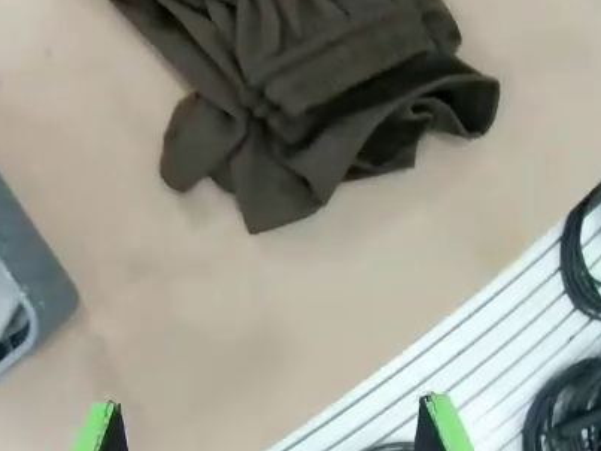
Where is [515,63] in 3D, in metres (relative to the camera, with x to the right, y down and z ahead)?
(0.208, -0.155, 0.478)

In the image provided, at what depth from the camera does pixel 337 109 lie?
409mm

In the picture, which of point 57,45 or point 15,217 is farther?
point 57,45

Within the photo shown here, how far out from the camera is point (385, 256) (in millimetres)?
467

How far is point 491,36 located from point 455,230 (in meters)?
0.19

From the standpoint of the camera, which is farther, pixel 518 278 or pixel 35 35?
pixel 518 278

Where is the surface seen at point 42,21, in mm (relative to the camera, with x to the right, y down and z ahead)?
(-236, -192, 437)

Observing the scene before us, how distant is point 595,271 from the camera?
2.085 feet

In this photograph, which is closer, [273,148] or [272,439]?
[273,148]

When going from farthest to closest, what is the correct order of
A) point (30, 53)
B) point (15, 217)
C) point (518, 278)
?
point (518, 278) > point (30, 53) > point (15, 217)

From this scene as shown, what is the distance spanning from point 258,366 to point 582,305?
1.432 feet

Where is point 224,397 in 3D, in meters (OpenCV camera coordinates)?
(-0.066, 0.152, 0.455)

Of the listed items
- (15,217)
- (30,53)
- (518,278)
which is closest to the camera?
(15,217)

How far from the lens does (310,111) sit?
1.334ft

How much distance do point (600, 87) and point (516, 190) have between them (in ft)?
0.51

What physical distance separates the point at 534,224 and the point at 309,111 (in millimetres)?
243

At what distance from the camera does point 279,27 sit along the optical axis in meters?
0.38

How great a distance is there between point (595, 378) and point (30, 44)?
745mm

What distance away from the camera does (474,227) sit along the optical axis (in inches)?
18.68

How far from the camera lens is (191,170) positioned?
42.0cm

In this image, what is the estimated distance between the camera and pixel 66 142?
441mm

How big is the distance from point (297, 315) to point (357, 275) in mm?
62

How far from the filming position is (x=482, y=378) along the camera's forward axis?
0.63m
